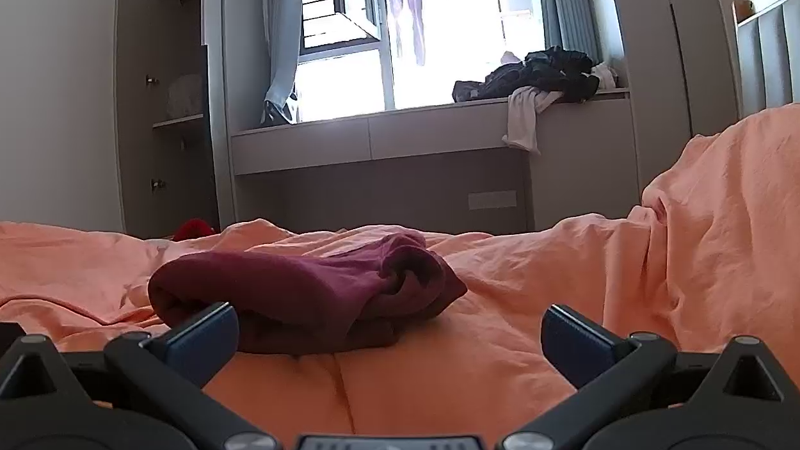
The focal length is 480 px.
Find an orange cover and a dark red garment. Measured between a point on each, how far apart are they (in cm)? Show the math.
Orange cover: at (770, 230), depth ≈ 37.3 cm
Dark red garment: at (297, 305), depth ≈ 30.0 cm
Gap in the image plane ≈ 45.1 cm
Depth gap = 37.3 - 30.0 = 7.3 cm
Total distance = √(gap in the image plane² + depth gap²) = √(45.1² + 7.3²) = 45.7 cm
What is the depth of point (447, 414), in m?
0.261
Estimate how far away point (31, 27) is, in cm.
150.2
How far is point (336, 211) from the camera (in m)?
2.618
